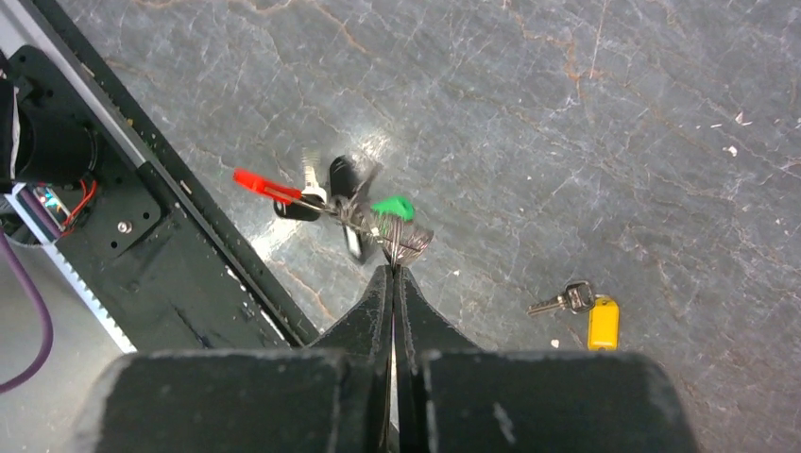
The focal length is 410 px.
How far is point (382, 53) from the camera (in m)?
0.337
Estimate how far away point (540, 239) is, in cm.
33.0
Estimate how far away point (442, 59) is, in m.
0.333
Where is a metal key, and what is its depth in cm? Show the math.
Pixel: (576, 299)
Endpoints: (529, 307), (593, 294)
Apparent size = sqrt((593 - 529)^2 + (307 - 294)^2) = 65 px
Actual size: about 5.2 cm
Distance = focal length * actual size / apparent size = 410 * 5.2 / 65 = 32.8 cm
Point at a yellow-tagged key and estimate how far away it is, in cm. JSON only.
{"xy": [605, 315], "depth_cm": 32.3}
